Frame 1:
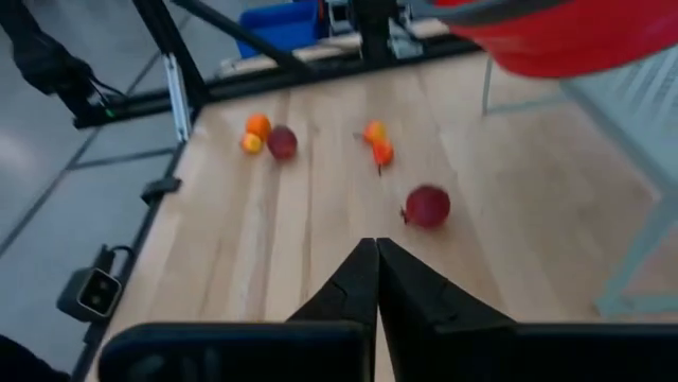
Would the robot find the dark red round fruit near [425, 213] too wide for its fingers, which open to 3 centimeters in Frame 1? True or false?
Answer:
true
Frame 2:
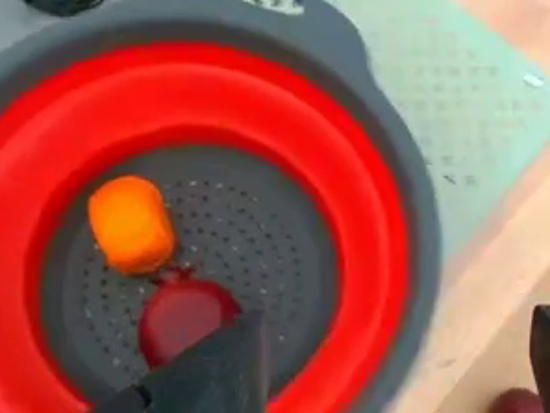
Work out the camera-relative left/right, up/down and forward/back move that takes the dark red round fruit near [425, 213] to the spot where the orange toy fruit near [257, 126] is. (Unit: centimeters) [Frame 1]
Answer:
left by 22.8 centimeters, up by 13.0 centimeters and forward by 18.4 centimeters
